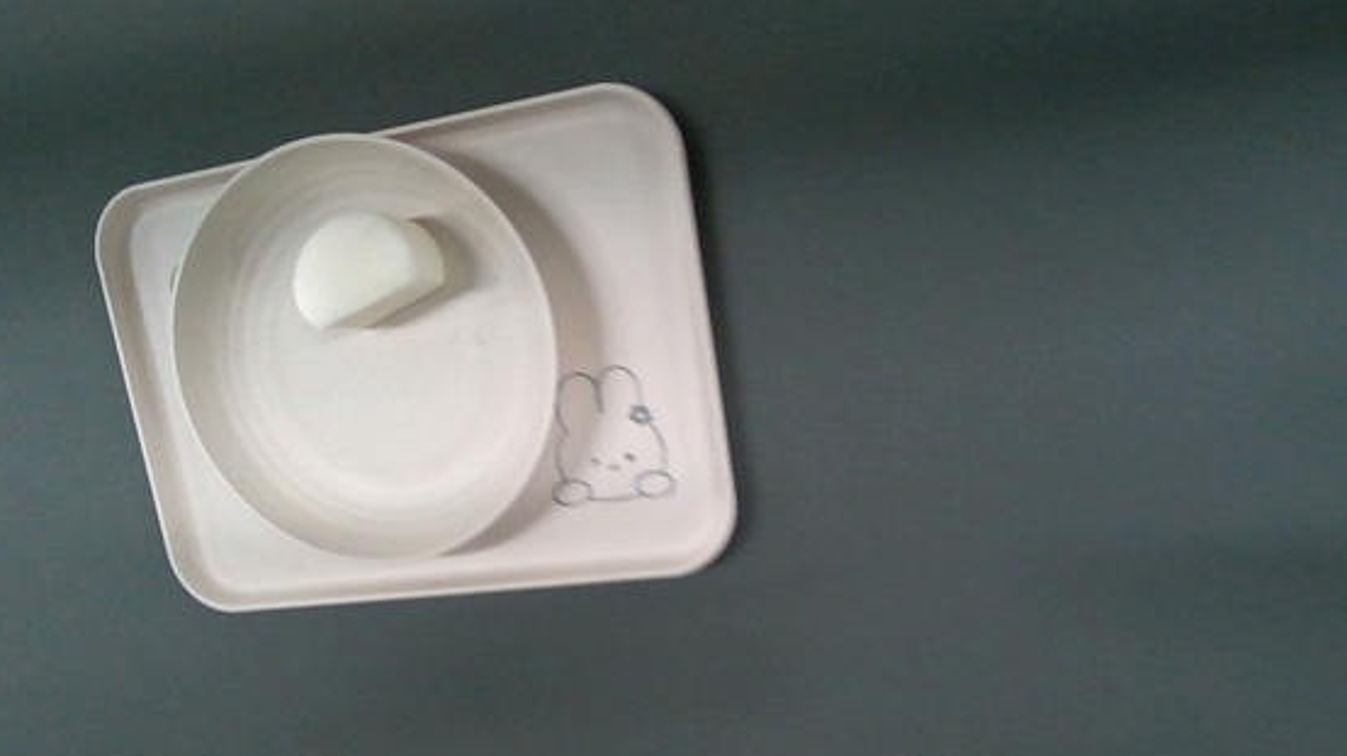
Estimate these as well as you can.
<question>what's the camera-frame offset from the bun at (x=365, y=273) to the tray at (x=657, y=343) (left/right, up/down, forward/back)?
1: 119 millimeters left / 25 millimeters up / 36 millimeters forward 2: 119 millimeters left / 25 millimeters down / 36 millimeters forward 3: 119 millimeters right / 25 millimeters up / 36 millimeters forward 4: 119 millimeters right / 25 millimeters down / 36 millimeters forward</question>
<answer>4</answer>
<question>which way would the plate at (x=416, y=424) have to go, left or right, to be in the middle of the frame horizontally?
1: left 2: right</question>
<answer>2</answer>
<question>Is the bun less than 30 millimeters wide from edge to edge?
1: No 2: Yes</question>
<answer>1</answer>
